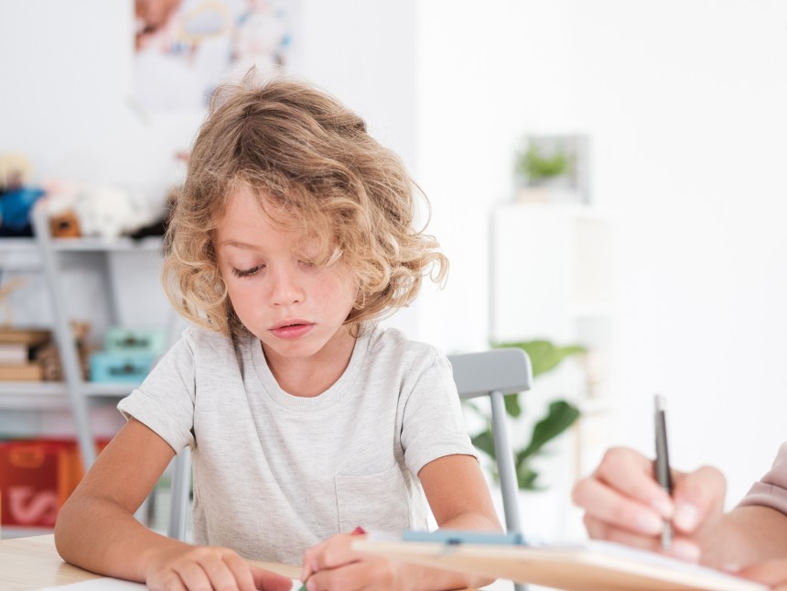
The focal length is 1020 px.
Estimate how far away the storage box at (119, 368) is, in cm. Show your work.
Opposite edges: (89, 362), (155, 362)
Real size ≈ 21.6 cm
Size in the image = 155 − 89 = 66 px
Distance = focal length × real size ÷ size in the image = 1020 × 21.6 ÷ 66 = 333.8 cm
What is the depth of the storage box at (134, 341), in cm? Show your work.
Opposite edges: (104, 337), (165, 342)
Real size ≈ 20.3 cm
Size in the image = √((165 − 104)² + (342 − 337)²) = 61 px
Distance = focal length × real size ÷ size in the image = 1020 × 20.3 ÷ 61 = 339.4 cm
